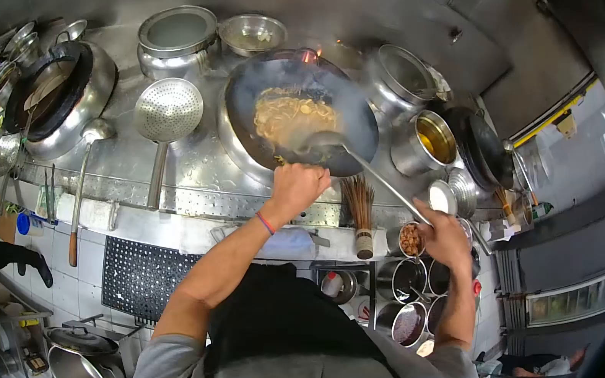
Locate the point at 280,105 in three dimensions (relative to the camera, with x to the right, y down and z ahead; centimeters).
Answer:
(-6.2, -24.5, 66.0)

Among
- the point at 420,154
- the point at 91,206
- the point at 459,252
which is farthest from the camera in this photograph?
the point at 420,154

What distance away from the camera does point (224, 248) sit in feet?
1.23

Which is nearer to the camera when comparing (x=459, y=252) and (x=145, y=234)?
(x=459, y=252)

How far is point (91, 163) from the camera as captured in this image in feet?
1.84

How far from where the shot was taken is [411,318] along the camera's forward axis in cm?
63.0

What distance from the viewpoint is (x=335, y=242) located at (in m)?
0.66

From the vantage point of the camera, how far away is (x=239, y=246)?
0.38 meters

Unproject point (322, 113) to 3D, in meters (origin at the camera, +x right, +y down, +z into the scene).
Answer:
(0.063, -0.228, 0.694)

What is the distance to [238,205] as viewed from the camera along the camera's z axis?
69.3 centimetres

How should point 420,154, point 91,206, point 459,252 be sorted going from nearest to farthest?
point 459,252
point 91,206
point 420,154

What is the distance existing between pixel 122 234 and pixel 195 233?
23.1 cm

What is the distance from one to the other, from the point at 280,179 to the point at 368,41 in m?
1.05

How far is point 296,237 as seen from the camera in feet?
2.02

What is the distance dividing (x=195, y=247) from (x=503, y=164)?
149.0cm

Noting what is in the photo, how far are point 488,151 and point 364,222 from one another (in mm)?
915

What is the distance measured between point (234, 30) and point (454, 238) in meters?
1.07

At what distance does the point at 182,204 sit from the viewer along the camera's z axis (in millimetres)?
641

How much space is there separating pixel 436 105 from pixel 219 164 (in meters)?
1.13

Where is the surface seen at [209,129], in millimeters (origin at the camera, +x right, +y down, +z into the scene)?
(-307, -194, 722)

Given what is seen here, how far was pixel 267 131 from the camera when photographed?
62.3cm

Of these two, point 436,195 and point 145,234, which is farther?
point 436,195

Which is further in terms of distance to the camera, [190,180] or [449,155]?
[449,155]
